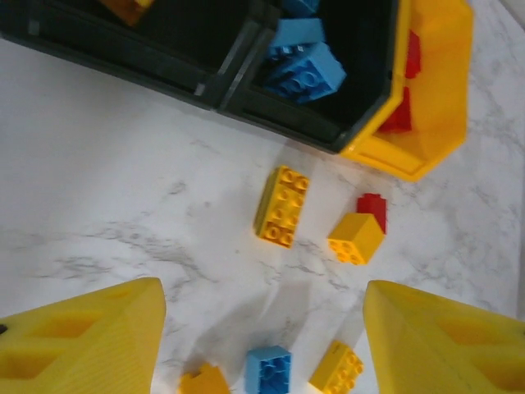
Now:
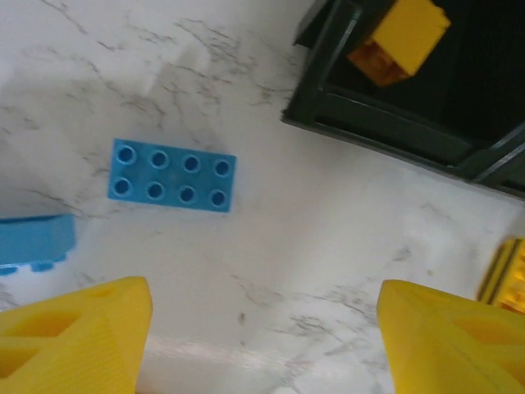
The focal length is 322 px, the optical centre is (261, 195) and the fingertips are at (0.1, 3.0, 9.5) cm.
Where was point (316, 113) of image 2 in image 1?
[37, 27]
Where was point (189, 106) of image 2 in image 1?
out of view
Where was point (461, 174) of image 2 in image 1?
[207, 101]
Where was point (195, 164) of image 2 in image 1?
out of view
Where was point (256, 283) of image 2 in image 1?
[5, 225]
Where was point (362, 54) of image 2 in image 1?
out of view
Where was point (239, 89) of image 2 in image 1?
out of view
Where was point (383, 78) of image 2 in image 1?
[129, 16]
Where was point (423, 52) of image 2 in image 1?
out of view
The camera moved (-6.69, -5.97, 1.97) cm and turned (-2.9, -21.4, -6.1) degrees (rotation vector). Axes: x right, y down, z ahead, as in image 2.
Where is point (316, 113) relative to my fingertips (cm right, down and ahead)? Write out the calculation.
In image 1: (37, 27)
Lens distortion: small
Without the rotation = (37, 27) rotated by (2.9, 21.4, 6.1) degrees = (197, 19)
Disparity in x = 197 - 316 = -119 px
Pixels from centre = 197 - 261 = -64 px
Depth = (focal length × move right - pixels from centre × move ahead) / disparity = (322 × (-6.69) - (-64) × 1.97) / (-119) = (-2154.18 - (-126.08)) / (-119) = -2028.1 / (-119) = 17.0 cm
Right of the camera = (x - centre x) × depth / focal length = (316 - 261) × 17.0 / 322 = 2.9 cm
Down from the camera = (y - centre y) × depth / focal length = (113 - 195) × 17.0 / 322 = -4.3 cm
From the fingertips = (right, down, depth) - fingertips = (2.9, -4.3, 17.0) - (0.1, 3.0, 9.5) = (2.8, -7.3, 7.5) cm
Is that point where the fingertips would close? no
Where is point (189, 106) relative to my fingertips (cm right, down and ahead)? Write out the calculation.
In image 1: out of view, so can't triangulate
Depth by eye ≈ 18.6 cm
Right of the camera = (x - centre x) × depth / focal length = (189 - 261) × 18.6 / 322 = -4.2 cm
Down from the camera = (y - centre y) × depth / focal length = (106 - 195) × 18.6 / 322 = -5.1 cm
From the fingertips = (right, down, depth) - fingertips = (-4.2, -5.1, 18.6) - (0.1, 3.0, 9.5) = (-4.3, -8.1, 9.1) cm
Is that point where the fingertips would close? no
